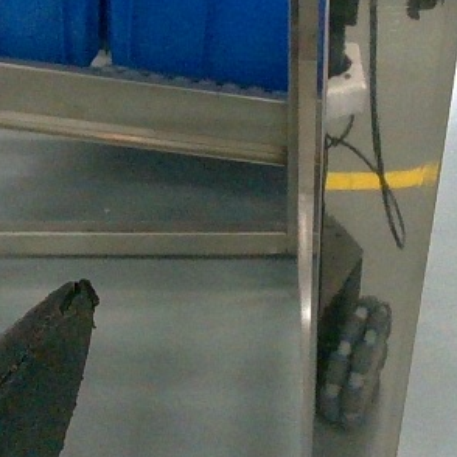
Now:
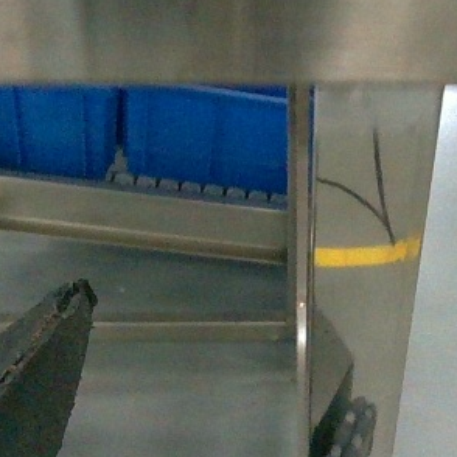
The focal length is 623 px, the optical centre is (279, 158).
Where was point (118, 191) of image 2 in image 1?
[100, 78]
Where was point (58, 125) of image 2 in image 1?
[33, 3]
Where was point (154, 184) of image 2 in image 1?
[142, 76]
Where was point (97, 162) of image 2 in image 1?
[77, 49]
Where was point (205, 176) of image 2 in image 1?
[199, 68]
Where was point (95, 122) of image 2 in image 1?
out of view
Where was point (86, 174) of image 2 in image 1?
[65, 64]
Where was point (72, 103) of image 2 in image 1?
out of view
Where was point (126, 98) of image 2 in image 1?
out of view
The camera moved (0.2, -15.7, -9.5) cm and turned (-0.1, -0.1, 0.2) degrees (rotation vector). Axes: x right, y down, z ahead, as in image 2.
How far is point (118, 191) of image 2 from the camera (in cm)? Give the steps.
Match in image 1: (100, 78)
Lens distortion: small
Corrected for the turn = (100, 78) rotated by (0.1, 0.1, -0.2) degrees = (101, 78)
Disparity in y = 78 - 191 = -113 px
Pixels from centre = 78 - 158 = -80 px
Depth = (focal length * move down - pixels from centre * move ahead) / disparity = (623 * (-15.7) - (-80) * (-9.5)) / (-113) = (-9781.1 - 760) / (-113) = -10541.1 / (-113) = 93.3 cm
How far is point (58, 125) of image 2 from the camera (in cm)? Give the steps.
Match in image 1: (33, 3)
Lens distortion: small
Corrected for the turn = (33, 3) rotated by (0.1, 0.1, -0.2) degrees = (34, 3)
Disparity in y = 3 - 125 = -122 px
Pixels from centre = 3 - 158 = -155 px
Depth = (focal length * move down - pixels from centre * move ahead) / disparity = (623 * (-15.7) - (-155) * (-9.5)) / (-122) = (-9781.1 - 1472.5) / (-122) = -11253.6 / (-122) = 92.2 cm
